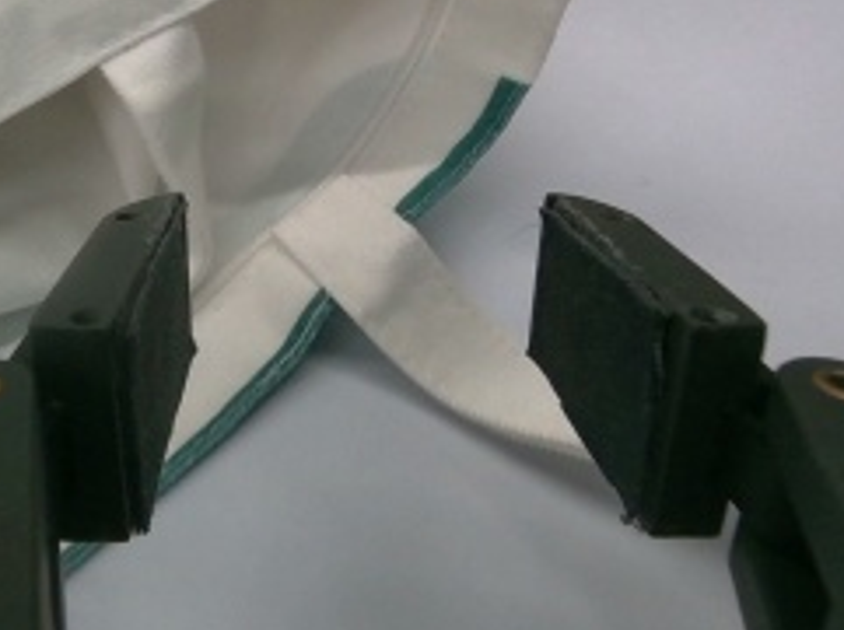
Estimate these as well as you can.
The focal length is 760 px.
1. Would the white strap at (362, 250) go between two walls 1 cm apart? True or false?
false
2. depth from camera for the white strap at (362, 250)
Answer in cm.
17.0 cm, roughly.
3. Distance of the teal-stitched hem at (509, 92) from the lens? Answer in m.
Close to 0.173 m.
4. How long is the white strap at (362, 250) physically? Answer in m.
0.076 m or so.
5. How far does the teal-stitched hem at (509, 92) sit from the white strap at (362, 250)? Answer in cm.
roughly 4.9 cm
